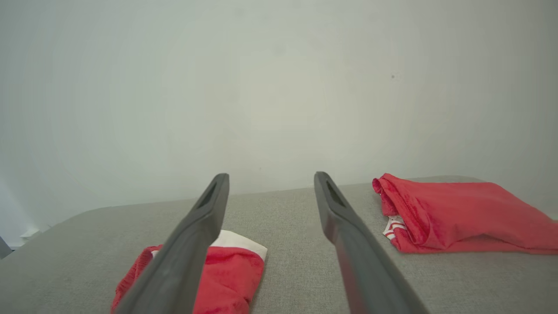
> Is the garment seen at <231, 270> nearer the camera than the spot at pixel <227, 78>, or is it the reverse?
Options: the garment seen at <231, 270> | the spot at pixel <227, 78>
the garment seen at <231, 270>
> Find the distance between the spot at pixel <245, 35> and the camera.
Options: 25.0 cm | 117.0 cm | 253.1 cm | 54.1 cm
54.1 cm
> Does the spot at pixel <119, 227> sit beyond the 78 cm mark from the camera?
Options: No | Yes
No
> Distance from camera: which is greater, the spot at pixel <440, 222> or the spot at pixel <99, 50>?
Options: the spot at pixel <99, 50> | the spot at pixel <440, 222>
the spot at pixel <99, 50>
